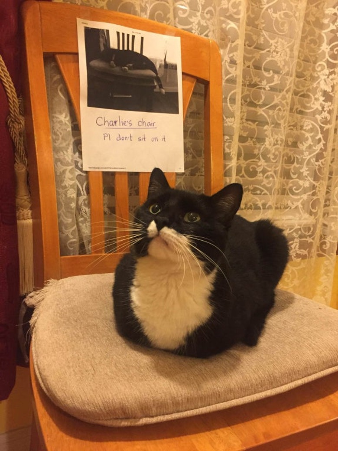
From this photo, how wide is the black and white cat @ <196, 272> (centimeters)? Answer in JSON.
Answer: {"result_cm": 22.5}
Give me the depth of the black and white cat @ <196, 272>. I need it in centimeters. Answer in JSON.
Answer: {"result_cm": 67.3}
